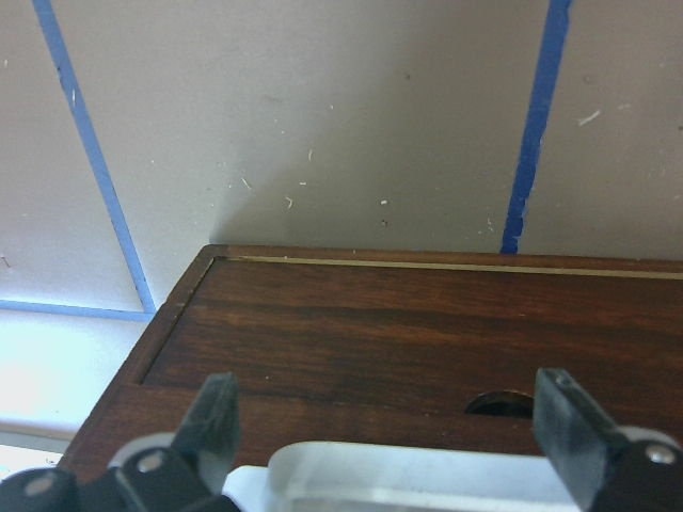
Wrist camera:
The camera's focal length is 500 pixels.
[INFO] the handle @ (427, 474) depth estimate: 6.8 in
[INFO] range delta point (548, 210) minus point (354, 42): 1.4 in
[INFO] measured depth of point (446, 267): 11.1 in
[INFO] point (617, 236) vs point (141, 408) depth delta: 2.1 in
